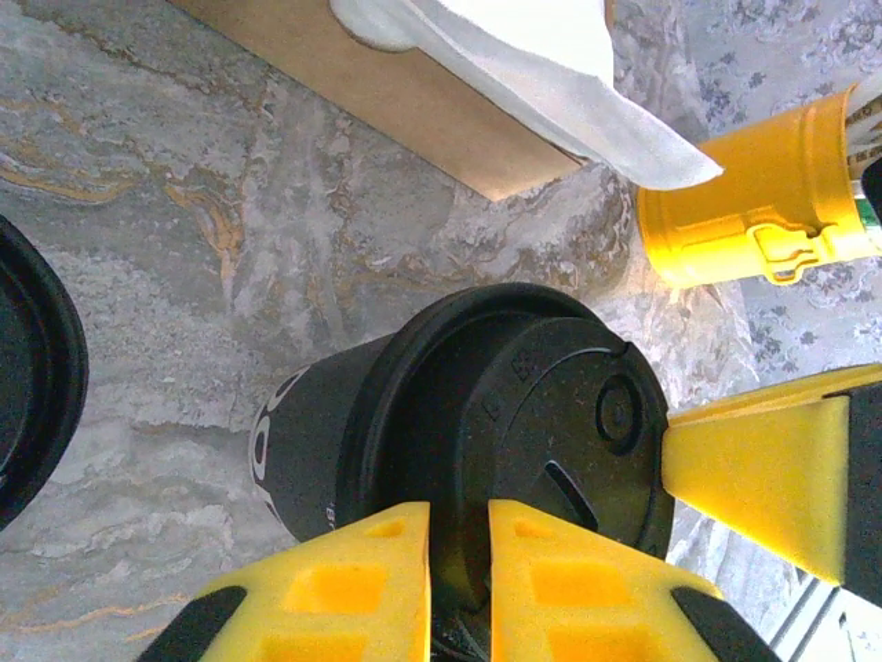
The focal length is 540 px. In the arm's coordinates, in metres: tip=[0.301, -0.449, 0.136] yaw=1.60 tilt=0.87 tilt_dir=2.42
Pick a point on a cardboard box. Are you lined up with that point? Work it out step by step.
Cardboard box: at (405, 95)
Where the gripper would land, going straight down: (455, 535)
Offset right in the picture ~ 0.042 m, after correcting for the viewing angle (in raw pixels, the point is left of the landing spot)
Offset up in the picture ~ 0.140 m
Picture right, in the arm's axes = (cos(yaw), sin(yaw)) = (cos(1.60), sin(1.60)) = (-0.029, 1.000)
Picture up, in the arm's axes = (-sin(yaw), cos(yaw)) = (-1.000, -0.029)
Move = offset right * picture right + offset up * picture up = 0.042 * (-0.029, 1.000) + 0.140 * (-1.000, -0.029) = (-0.141, 0.038) m
Target = tip + move = (0.301, -0.449) + (-0.141, 0.038) = (0.160, -0.411) m
Distance to move = sqrt((-0.141)**2 + 0.038**2) = 0.146 m
Lined up (within 0.02 m)? 0.146 >= 0.02, so no
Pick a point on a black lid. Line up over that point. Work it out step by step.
Black lid: at (44, 364)
Where the gripper would land, going straight down: (455, 535)
Offset right in the picture ~ -0.058 m
Offset up in the picture ~ 0.031 m
Picture right, in the arm's axes = (cos(yaw), sin(yaw)) = (cos(1.60), sin(1.60)) = (-0.029, 1.000)
Picture up, in the arm's axes = (-sin(yaw), cos(yaw)) = (-1.000, -0.029)
Move = offset right * picture right + offset up * picture up = -0.058 * (-0.029, 1.000) + 0.031 * (-1.000, -0.029) = (-0.029, -0.059) m
Target = tip + move = (0.301, -0.449) + (-0.029, -0.059) = (0.272, -0.508) m
Distance to move = sqrt((-0.029)**2 + (-0.059)**2) = 0.066 m
Lined up already (within 0.02 m)? 0.066 >= 0.02, so no
